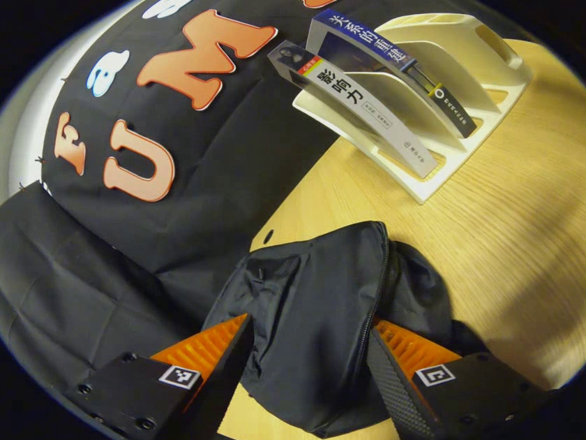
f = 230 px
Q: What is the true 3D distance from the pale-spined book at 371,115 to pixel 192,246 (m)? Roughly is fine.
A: approximately 0.88 meters
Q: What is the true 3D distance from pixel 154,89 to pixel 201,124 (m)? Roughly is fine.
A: approximately 0.22 meters
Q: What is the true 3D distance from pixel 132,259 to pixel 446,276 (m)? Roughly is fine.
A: approximately 1.17 meters
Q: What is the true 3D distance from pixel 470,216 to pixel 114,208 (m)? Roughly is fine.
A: approximately 1.06 meters
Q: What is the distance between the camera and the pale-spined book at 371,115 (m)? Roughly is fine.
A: approximately 0.20 meters
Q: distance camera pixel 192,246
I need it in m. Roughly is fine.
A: approximately 0.88 meters
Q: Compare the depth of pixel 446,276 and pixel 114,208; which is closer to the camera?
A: pixel 446,276
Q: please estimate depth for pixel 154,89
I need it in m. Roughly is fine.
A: approximately 0.46 meters
